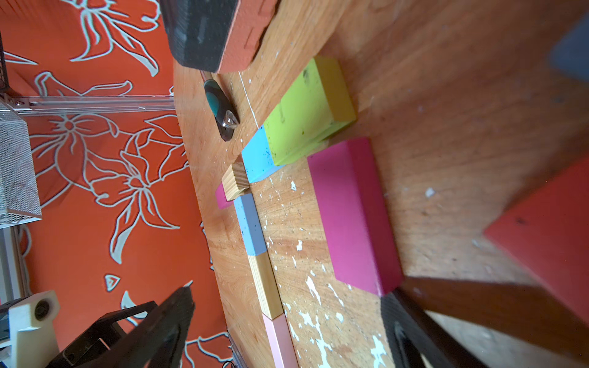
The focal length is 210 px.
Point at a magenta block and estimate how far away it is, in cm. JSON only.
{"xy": [344, 174], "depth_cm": 8.6}
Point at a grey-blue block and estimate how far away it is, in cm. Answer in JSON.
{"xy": [246, 211], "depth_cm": 22.1}
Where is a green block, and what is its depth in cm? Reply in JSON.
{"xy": [313, 111], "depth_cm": 9.5}
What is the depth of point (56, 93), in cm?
56.7
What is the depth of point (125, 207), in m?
0.621
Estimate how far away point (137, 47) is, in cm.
50.8
